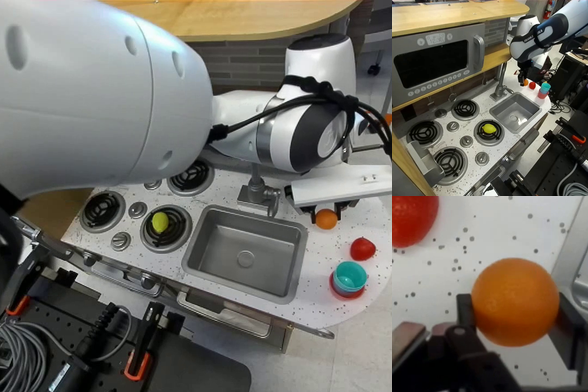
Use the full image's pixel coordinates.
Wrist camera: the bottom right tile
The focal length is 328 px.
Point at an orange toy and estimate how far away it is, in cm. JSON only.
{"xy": [515, 301], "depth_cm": 14.7}
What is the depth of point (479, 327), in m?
0.158
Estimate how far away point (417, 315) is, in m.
0.230
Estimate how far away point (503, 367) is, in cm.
9.6
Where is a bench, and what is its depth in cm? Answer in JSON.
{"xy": [494, 220], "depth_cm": 21.6}
